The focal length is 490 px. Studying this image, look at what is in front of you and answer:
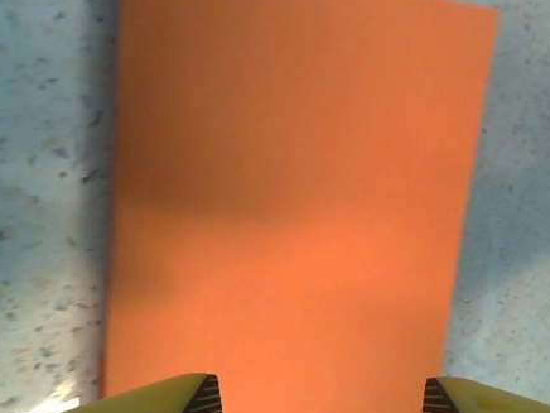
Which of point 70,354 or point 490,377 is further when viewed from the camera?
point 490,377

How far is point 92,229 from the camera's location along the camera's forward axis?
0.119m

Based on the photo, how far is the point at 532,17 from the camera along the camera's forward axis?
247mm

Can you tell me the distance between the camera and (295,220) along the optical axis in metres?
0.135

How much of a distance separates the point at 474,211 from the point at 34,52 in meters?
0.204

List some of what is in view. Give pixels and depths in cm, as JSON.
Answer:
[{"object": "orange paper", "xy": [290, 168], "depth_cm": 13.1}]

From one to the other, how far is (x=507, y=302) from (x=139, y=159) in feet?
0.826

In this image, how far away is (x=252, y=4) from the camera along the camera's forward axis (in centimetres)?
11.5

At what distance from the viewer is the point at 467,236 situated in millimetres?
239

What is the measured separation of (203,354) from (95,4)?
0.287ft

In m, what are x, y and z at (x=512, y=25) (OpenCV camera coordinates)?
(0.118, -0.089, 0.235)

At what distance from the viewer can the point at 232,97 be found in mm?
120

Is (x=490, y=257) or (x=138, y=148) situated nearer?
(x=138, y=148)

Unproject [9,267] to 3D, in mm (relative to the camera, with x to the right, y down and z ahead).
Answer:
(-57, 13, 109)

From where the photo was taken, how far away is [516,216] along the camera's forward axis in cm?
27.5

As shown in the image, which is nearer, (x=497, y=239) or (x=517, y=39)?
(x=517, y=39)

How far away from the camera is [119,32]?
0.115 m

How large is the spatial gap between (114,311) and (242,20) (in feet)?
0.250
